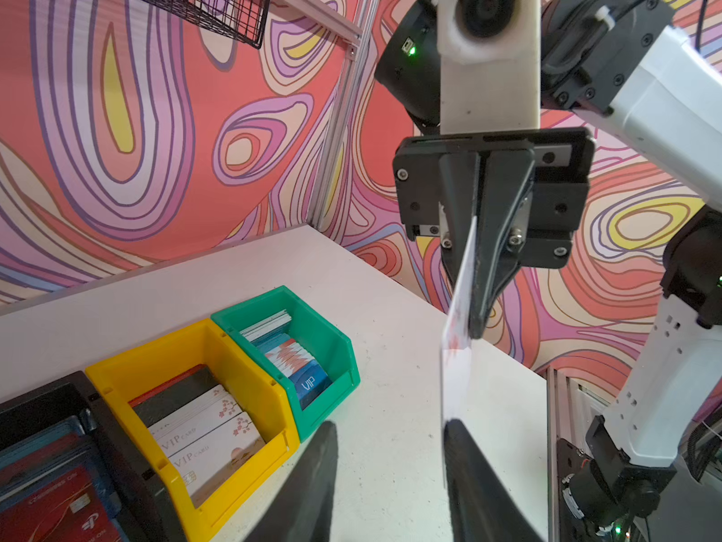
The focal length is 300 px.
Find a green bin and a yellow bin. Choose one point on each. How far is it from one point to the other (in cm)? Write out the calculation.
Green bin: pixel (320, 337), depth: about 46.1 cm
Yellow bin: pixel (127, 375), depth: about 31.9 cm
Gap in the image plane: about 17.1 cm
Depth gap = 46.1 - 31.9 = 14.2 cm
Total distance = sqrt(gap in the image plane^2 + depth gap^2) = sqrt(17.1^2 + 14.2^2) = 22.2 cm
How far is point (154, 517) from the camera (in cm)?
24.2
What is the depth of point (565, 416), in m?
0.60
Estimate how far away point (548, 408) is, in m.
0.60
